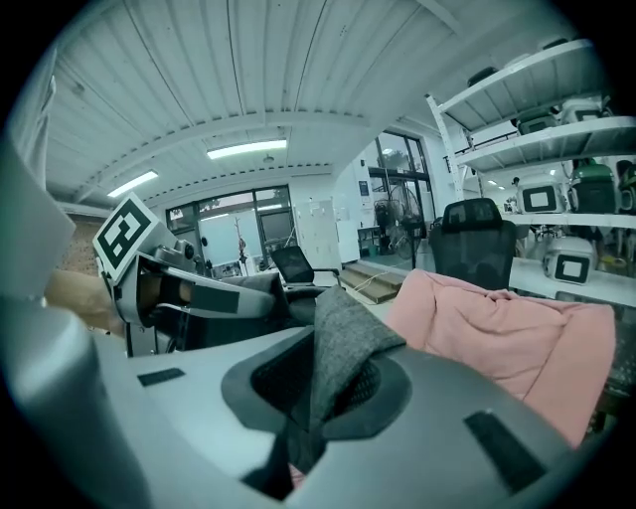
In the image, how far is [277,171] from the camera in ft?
11.667

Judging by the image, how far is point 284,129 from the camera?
2117mm

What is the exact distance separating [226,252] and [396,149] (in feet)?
23.258

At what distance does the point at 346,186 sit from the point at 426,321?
14.081 ft

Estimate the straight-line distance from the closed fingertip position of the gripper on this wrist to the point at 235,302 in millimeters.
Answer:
70

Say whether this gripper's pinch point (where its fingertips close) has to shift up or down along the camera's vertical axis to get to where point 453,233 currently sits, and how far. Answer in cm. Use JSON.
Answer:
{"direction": "up", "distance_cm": 17.9}

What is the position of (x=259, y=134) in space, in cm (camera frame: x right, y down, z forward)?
(-105.4, -205.5, 208.7)

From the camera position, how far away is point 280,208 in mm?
4014

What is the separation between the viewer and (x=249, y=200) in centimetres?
376.6

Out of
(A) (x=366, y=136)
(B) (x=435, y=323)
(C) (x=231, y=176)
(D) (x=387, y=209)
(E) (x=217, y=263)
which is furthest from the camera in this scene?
(D) (x=387, y=209)

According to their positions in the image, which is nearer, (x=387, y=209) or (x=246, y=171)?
(x=246, y=171)

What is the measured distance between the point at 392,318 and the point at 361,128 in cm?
296.7

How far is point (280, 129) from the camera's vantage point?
2095 millimetres

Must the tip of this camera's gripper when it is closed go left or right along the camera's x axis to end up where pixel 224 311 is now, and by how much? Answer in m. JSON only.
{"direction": "left", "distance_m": 0.076}

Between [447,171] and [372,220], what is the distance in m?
5.220

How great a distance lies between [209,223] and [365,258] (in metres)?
4.341

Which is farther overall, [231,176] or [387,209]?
[387,209]

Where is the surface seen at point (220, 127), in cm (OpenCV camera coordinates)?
(-139.6, -174.6, 147.6)

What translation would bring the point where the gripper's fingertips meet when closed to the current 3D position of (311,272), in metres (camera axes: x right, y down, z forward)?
(-0.110, 0.187, 1.745)

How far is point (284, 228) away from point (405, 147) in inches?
240.10

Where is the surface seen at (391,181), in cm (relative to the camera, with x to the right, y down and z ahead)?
(257.4, -265.5, 491.6)

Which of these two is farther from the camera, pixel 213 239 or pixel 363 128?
pixel 213 239

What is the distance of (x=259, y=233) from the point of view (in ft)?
12.798

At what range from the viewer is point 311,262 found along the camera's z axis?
3603 millimetres

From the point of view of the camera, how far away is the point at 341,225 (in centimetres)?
368.3

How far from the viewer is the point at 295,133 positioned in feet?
7.483

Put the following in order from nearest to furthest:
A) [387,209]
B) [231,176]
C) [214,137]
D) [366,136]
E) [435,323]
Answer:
[435,323] → [214,137] → [366,136] → [231,176] → [387,209]
